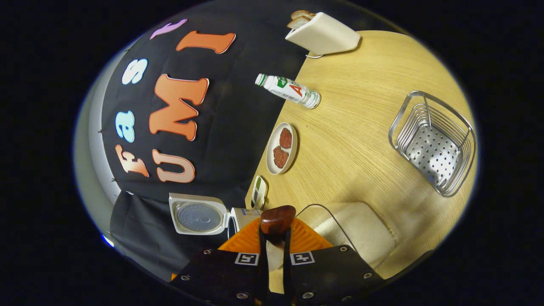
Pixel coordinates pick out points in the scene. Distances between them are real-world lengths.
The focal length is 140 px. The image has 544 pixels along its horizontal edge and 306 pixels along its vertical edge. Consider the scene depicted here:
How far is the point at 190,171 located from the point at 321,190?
79.0 centimetres

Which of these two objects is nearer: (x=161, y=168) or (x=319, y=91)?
(x=319, y=91)

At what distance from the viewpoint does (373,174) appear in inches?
7.27

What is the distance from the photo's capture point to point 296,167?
41.7 centimetres

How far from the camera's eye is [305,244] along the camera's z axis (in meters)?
0.08

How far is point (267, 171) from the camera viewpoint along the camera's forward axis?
0.64 m

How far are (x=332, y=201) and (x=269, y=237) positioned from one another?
20.5cm

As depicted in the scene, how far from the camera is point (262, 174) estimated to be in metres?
0.70

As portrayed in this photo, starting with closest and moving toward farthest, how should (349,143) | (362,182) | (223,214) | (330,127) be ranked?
(362,182)
(349,143)
(330,127)
(223,214)

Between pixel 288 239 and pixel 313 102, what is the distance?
36.6cm

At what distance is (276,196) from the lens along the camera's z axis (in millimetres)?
502

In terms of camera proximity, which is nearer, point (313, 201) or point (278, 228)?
point (278, 228)

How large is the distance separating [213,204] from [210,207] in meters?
0.02

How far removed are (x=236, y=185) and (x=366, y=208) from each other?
875 mm

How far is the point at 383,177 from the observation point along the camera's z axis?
16.5 centimetres

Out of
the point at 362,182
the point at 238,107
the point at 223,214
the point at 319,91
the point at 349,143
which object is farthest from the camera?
the point at 238,107

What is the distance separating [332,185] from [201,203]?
0.43 meters

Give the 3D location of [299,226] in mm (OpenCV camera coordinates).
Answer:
(25, 76, 110)

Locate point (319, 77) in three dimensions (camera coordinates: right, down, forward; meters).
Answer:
(0.152, -0.292, 0.356)

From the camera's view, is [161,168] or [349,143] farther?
[161,168]

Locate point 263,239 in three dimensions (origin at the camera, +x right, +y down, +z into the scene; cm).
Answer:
(-0.8, 7.7, 9.0)

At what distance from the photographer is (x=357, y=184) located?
212mm

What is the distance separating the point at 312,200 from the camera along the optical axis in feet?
1.05
